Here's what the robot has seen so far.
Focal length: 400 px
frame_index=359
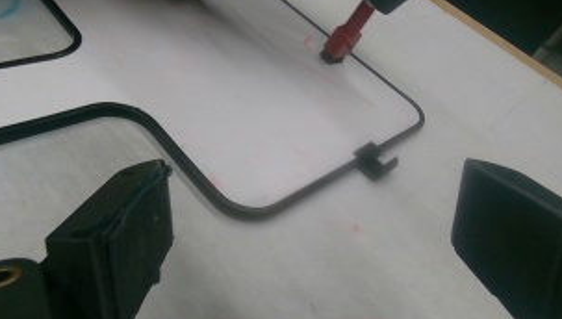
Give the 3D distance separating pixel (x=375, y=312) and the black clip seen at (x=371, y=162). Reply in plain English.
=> Roughly 79 mm in a straight line.
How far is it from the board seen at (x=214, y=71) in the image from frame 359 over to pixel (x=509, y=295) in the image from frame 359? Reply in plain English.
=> About 178 mm, straight-line.
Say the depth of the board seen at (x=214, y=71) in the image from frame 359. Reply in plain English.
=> Somewhere near 219 mm.
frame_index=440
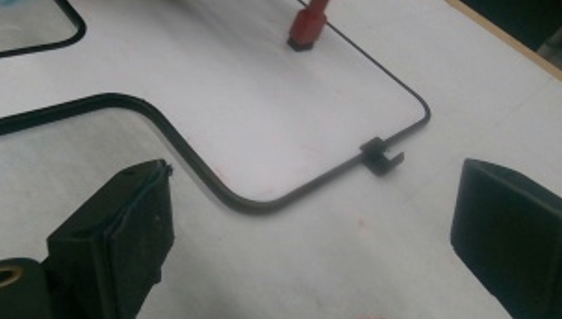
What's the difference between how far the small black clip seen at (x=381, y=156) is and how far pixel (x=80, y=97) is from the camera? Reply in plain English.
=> Something like 37 mm.
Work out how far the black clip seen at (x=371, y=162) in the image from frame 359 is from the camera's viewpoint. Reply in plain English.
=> I'd say 206 mm.
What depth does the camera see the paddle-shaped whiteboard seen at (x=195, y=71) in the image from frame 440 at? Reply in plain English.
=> Maybe 205 mm.
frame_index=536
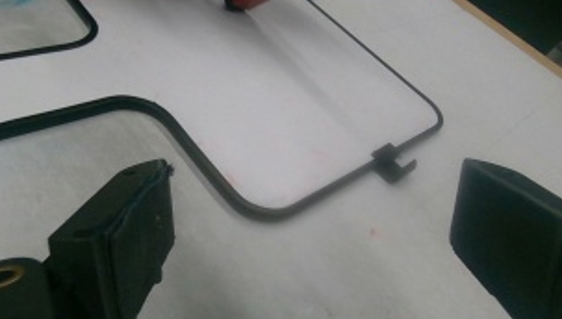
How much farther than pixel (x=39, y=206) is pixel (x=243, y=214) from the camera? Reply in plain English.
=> 25 mm farther.
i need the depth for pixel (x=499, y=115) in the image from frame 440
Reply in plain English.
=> About 290 mm from the camera.
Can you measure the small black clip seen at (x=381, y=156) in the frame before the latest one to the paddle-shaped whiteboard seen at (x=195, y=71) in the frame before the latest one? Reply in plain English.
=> approx 104 mm
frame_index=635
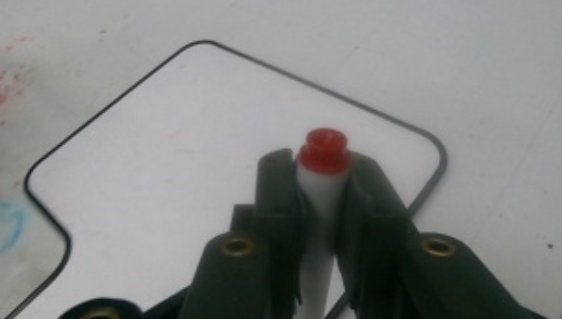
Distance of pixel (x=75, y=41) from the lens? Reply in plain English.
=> Close to 340 mm.
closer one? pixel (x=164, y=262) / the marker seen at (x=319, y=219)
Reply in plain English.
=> The marker seen at (x=319, y=219) is the nearer one.
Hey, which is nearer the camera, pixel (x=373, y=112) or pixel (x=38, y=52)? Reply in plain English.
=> Should be pixel (x=373, y=112).
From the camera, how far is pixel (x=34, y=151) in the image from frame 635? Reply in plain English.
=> Maybe 265 mm.
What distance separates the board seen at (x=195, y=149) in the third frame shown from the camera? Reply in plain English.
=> About 168 mm.
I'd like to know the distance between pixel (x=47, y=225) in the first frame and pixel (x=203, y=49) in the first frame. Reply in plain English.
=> ~132 mm
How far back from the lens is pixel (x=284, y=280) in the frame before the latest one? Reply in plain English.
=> 144 mm from the camera.
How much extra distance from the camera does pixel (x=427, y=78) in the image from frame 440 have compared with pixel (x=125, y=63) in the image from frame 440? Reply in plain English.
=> Pixel (x=427, y=78) in the image from frame 440 is farther by 100 mm.
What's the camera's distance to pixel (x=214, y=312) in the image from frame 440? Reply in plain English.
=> Estimated at 130 mm.
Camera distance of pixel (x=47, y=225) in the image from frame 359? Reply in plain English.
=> Close to 135 mm.
